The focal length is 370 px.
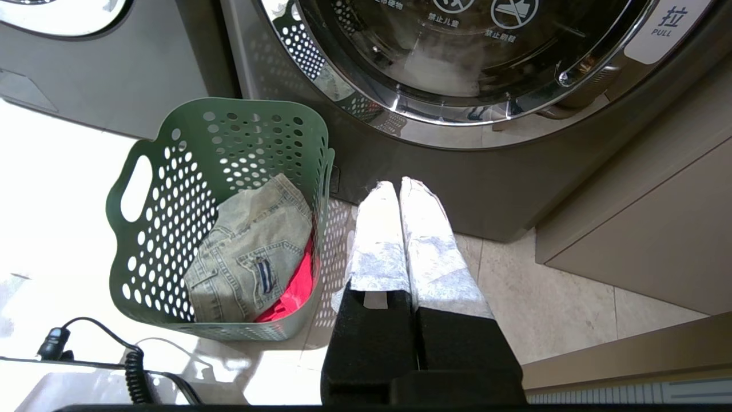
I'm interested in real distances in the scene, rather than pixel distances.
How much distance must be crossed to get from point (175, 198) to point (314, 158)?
0.836ft

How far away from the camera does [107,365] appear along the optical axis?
0.47 metres

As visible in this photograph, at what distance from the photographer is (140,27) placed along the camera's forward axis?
2.085ft

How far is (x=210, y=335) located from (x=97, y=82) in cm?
59.0

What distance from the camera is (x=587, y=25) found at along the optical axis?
17.36 inches

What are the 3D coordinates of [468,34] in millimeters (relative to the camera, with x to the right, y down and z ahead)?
(127, -216, 474)

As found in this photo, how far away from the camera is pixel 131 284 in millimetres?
511

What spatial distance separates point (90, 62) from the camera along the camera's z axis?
28.64 inches

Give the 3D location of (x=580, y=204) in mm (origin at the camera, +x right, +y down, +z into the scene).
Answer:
(422, 1, 739)

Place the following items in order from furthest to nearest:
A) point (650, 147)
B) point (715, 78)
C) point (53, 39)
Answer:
point (53, 39) → point (650, 147) → point (715, 78)

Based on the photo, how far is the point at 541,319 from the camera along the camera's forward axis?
82.6cm

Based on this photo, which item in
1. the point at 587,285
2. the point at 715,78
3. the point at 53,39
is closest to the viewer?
the point at 715,78

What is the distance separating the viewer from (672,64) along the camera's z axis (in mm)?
445

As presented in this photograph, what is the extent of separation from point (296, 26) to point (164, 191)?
33.1cm

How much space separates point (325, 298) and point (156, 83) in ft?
1.81

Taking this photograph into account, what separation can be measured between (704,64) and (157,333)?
951mm

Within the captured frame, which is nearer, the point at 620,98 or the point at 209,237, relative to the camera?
the point at 620,98

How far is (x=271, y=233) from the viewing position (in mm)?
694

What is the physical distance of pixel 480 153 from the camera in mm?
639

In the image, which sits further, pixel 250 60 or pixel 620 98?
pixel 250 60

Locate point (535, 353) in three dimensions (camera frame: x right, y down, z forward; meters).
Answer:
(0.358, 0.320, 0.792)

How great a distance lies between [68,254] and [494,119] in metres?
0.87

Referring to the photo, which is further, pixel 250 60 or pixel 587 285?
pixel 587 285
